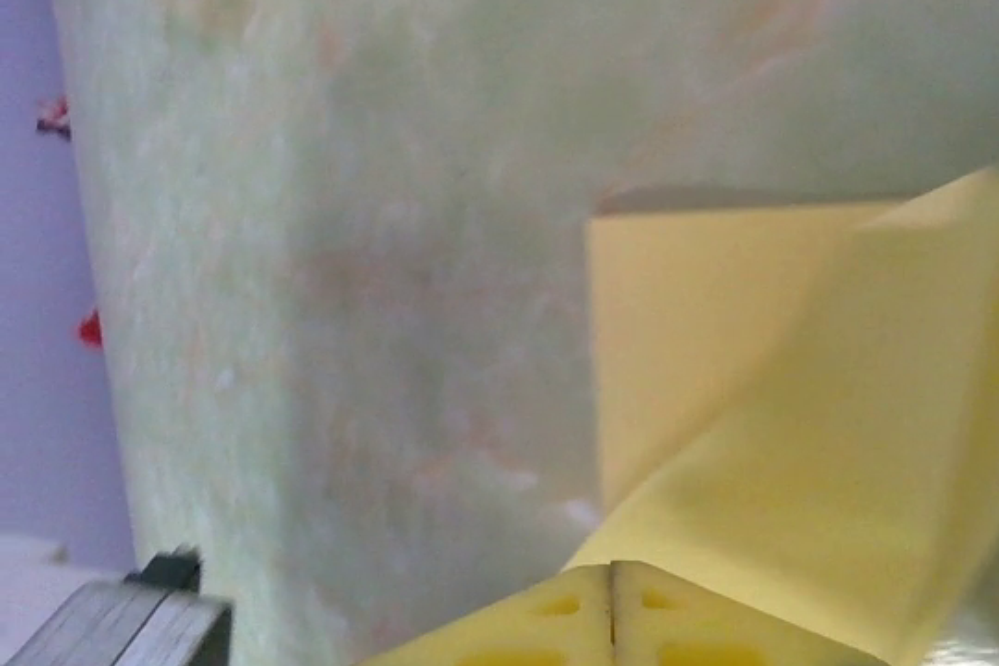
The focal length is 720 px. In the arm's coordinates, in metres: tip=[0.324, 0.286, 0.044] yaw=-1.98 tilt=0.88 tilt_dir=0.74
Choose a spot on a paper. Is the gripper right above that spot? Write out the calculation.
Paper: at (848, 489)
Spot straight below the gripper: (745, 534)
Gap right in the picture ~ 0.017 m
Gap up in the picture ~ 0.012 m
Picture right, in the arm's axes = (cos(yaw), sin(yaw)) = (cos(-1.98), sin(-1.98)) = (-0.398, -0.917)
Picture up, in the arm's axes = (-sin(yaw), cos(yaw)) = (0.917, -0.398)
Move = gap right * picture right + gap up * picture up = 0.017 * (-0.398, -0.917) + 0.012 * (0.917, -0.398) = (0.004, -0.020) m
New position = tip + move = (0.324, 0.286) + (0.004, -0.020) = (0.328, 0.266) m
Length of the move = sqrt(0.004**2 + (-0.020)**2) = 0.02040 m
Lined up (within 0.02 m)? 0.02040 >= 0.02, so no
